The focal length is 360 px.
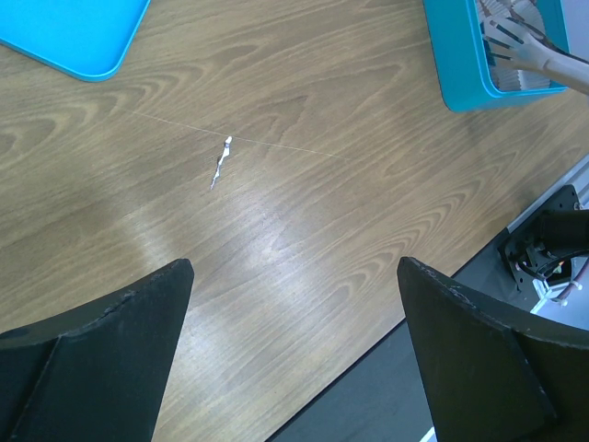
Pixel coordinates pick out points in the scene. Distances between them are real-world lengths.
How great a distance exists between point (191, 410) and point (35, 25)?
0.297 metres

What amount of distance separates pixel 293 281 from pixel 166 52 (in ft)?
0.706

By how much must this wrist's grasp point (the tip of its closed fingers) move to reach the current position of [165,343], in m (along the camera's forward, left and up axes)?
(-0.029, 0.043, -0.022)

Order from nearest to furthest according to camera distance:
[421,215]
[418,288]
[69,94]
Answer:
[418,288] < [69,94] < [421,215]

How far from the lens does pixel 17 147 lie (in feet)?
0.769

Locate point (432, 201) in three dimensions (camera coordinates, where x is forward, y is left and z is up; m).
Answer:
(0.407, -0.153, 0.026)

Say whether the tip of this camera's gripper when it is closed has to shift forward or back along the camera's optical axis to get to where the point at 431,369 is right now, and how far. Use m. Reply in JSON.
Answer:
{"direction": "back", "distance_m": 0.035}

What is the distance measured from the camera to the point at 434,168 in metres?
0.413

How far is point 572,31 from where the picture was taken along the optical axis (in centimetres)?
58.9

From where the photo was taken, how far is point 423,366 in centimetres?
12.1

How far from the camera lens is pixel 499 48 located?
418 millimetres

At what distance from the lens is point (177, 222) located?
27.9 cm

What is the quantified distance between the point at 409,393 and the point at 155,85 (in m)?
0.378

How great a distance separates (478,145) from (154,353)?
1.502 feet

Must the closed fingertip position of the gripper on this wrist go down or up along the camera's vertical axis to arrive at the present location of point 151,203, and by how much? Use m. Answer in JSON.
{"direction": "up", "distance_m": 0.033}

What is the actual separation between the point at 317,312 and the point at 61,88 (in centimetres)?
26.7

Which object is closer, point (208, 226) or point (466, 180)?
point (208, 226)

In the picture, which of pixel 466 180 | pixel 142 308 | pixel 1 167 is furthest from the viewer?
pixel 466 180

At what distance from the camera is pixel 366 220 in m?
0.363

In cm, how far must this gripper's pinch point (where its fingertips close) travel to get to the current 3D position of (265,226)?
16.6

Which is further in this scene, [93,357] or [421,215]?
[421,215]

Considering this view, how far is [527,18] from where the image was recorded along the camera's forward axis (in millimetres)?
466

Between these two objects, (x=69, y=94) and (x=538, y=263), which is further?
(x=538, y=263)

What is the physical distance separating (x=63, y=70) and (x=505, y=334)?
29.5 cm

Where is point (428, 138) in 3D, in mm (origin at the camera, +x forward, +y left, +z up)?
(411, -150, 98)

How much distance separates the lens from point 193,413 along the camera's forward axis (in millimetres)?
276

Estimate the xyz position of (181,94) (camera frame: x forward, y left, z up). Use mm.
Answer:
(286, 93, 103)
